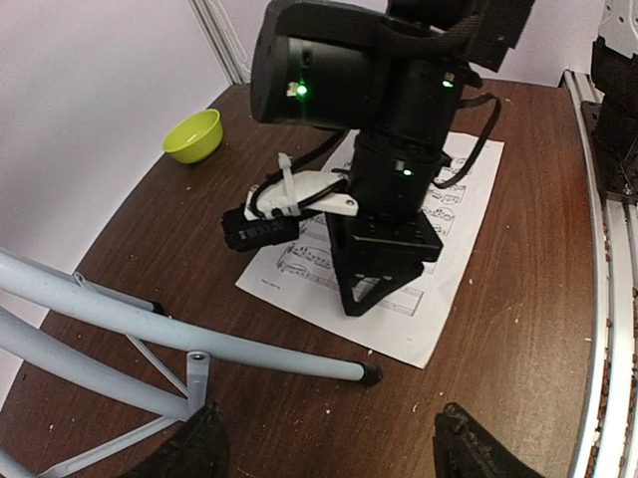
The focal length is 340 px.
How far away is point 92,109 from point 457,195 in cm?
60.6

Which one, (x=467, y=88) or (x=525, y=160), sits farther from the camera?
(x=467, y=88)

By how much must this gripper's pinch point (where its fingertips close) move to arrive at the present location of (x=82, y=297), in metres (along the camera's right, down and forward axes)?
(-0.096, -0.034, 0.012)

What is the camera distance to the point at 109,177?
0.53 meters

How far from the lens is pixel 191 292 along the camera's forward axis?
36.5 centimetres

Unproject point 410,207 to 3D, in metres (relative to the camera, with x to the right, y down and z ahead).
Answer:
(0.054, -0.027, 0.212)

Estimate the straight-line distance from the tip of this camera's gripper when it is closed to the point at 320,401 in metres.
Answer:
0.18

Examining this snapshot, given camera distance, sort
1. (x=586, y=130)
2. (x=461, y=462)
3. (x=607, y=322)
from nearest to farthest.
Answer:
1. (x=461, y=462)
2. (x=607, y=322)
3. (x=586, y=130)

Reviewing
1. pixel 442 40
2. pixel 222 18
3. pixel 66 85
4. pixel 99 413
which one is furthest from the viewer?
pixel 222 18

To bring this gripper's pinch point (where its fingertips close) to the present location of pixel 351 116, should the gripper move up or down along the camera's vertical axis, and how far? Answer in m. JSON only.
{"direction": "up", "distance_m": 0.121}

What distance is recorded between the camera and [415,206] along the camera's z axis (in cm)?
21.4

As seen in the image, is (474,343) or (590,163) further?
(590,163)

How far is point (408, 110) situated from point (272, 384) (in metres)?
0.24

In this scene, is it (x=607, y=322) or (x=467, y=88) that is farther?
(x=467, y=88)

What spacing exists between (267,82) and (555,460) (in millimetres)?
306

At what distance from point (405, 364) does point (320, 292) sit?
107 millimetres

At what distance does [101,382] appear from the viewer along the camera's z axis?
0.16 m

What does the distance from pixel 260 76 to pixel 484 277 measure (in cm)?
24.4

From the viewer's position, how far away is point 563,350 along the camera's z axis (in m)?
0.22

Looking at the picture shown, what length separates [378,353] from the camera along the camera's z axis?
0.882ft

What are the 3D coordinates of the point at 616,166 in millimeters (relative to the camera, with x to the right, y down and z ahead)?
(342, -98, 287)

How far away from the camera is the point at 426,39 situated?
0.441ft

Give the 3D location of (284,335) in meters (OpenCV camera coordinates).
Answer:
(-0.040, 0.079, 0.302)

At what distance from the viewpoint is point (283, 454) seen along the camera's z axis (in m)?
0.24

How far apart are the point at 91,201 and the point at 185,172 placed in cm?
19.6

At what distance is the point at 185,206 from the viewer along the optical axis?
467 millimetres

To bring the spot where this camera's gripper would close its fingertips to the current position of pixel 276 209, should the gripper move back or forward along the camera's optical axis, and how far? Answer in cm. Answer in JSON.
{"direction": "forward", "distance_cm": 12.0}
